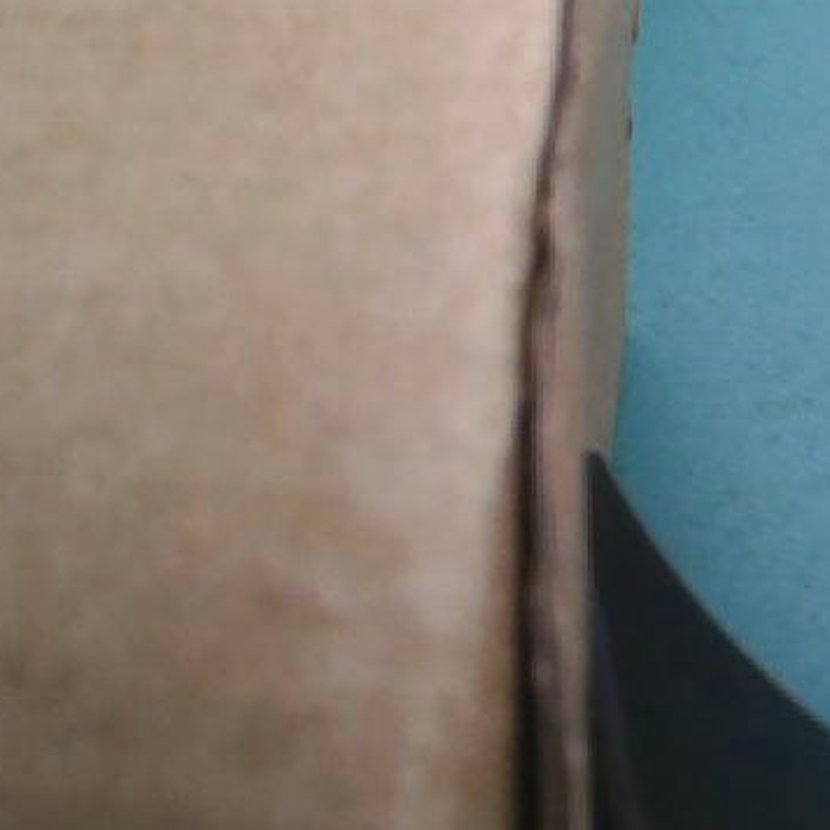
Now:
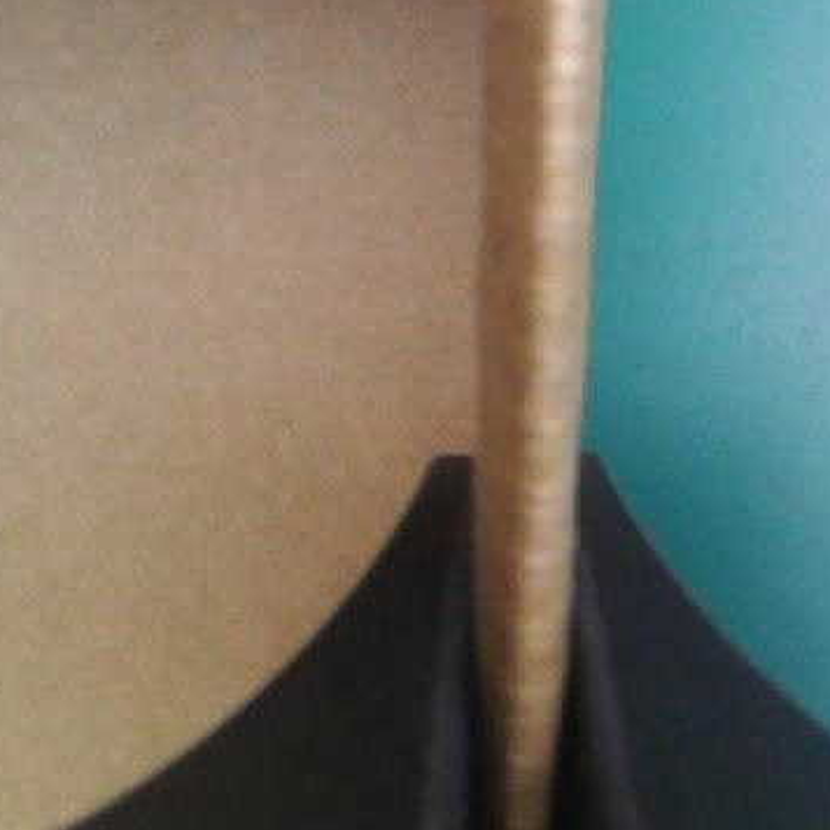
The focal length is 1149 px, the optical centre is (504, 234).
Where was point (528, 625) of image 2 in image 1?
moved
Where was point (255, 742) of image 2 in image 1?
on the gripper
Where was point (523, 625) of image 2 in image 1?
moved
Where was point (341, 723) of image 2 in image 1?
on the gripper
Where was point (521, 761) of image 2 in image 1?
moved
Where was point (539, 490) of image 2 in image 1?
moved
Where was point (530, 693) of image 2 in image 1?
moved
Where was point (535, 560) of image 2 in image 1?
moved
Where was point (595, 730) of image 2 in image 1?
on the gripper
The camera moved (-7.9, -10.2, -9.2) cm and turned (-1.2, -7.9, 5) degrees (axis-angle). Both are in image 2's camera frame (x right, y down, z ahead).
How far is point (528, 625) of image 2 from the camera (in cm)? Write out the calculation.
Match in image 1: it moved, so can't triangulate
Depth ≈ 8.1 cm
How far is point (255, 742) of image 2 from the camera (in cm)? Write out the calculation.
Match in image 1: it moves with the camera, so can't triangulate
Depth ≈ 7.0 cm
